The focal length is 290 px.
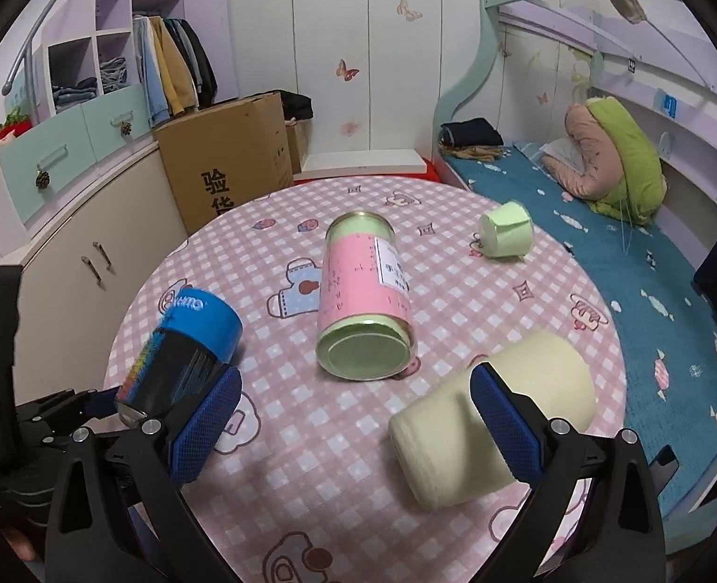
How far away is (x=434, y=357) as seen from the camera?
22.1cm

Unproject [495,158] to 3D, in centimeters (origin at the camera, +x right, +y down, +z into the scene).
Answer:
(75.9, -72.7, 133.7)

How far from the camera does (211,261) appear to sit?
13.00 inches

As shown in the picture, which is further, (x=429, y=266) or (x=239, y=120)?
(x=239, y=120)

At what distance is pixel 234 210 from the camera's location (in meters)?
0.425

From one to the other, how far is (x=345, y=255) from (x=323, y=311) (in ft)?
0.160

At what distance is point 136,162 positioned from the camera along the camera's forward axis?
2.345ft

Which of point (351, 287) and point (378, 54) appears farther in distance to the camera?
point (378, 54)

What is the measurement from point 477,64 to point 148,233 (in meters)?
1.827

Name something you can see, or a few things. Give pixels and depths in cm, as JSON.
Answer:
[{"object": "teal cover", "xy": [589, 245], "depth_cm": 78.9}, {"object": "small green cup", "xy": [505, 235], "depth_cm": 27.2}, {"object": "cardboard box", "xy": [229, 159], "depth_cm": 88.3}, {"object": "cream cup", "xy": [449, 436], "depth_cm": 11.2}]

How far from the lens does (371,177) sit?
0.478 m

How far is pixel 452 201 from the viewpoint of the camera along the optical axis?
0.407 metres

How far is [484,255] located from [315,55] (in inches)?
60.12

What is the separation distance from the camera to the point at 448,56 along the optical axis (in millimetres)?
1145

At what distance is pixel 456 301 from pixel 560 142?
1538mm

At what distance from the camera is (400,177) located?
18.61 inches

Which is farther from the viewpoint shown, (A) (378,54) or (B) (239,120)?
(A) (378,54)

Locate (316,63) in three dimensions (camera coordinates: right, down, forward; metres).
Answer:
(-0.221, -1.226, 1.186)
